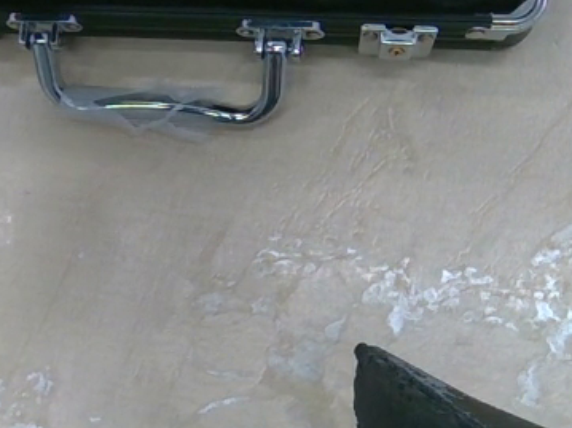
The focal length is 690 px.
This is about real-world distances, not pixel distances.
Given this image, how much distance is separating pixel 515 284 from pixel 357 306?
6.2 cm

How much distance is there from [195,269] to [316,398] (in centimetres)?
7.5

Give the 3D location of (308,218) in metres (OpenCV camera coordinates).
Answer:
(0.008, 0.002, 0.304)

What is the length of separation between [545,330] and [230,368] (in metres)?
0.127

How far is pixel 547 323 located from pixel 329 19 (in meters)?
0.147

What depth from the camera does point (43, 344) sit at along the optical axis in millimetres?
302

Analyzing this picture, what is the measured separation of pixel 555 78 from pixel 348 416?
0.531 feet

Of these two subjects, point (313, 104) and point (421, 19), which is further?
point (313, 104)

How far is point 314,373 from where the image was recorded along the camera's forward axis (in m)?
0.294

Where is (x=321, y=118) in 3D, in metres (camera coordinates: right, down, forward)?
(0.014, -0.041, 0.310)

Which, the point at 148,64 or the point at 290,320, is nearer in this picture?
the point at 290,320

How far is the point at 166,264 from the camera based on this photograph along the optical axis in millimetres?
305

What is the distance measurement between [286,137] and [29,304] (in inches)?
5.50

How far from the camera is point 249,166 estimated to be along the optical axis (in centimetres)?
30.9

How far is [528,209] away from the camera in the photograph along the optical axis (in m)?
0.299

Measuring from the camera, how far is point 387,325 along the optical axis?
29.5 centimetres

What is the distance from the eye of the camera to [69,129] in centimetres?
31.8

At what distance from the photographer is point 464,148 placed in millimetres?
305

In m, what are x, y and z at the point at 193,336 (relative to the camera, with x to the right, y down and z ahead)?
(-0.041, 0.054, 0.299)

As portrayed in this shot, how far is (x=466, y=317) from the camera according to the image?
11.58 inches
